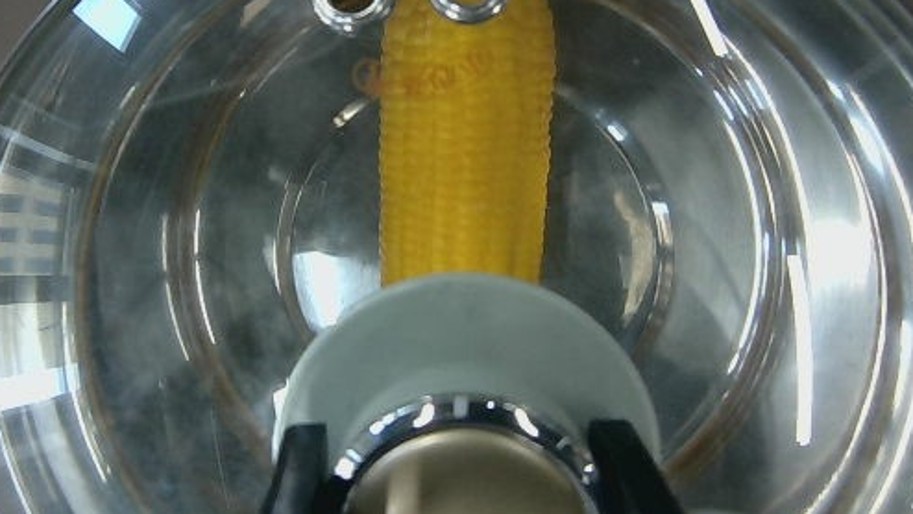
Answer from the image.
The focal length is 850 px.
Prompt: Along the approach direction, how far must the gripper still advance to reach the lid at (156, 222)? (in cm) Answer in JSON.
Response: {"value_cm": 8.7}

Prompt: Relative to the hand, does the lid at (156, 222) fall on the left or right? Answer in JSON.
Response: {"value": "left"}

